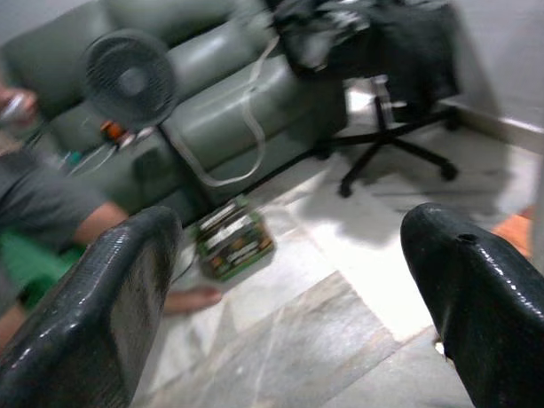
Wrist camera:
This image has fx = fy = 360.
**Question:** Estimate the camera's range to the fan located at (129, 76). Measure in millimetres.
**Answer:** approximately 989 millimetres

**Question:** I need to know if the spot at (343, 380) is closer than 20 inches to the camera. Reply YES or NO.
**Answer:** NO

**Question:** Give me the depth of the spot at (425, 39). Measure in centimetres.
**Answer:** approximately 93.6 centimetres

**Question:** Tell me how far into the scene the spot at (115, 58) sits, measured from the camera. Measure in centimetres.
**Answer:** approximately 95.9 centimetres

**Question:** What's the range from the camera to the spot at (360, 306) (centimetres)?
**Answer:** approximately 99.5 centimetres

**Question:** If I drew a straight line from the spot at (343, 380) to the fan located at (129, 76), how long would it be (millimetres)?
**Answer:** approximately 969 millimetres

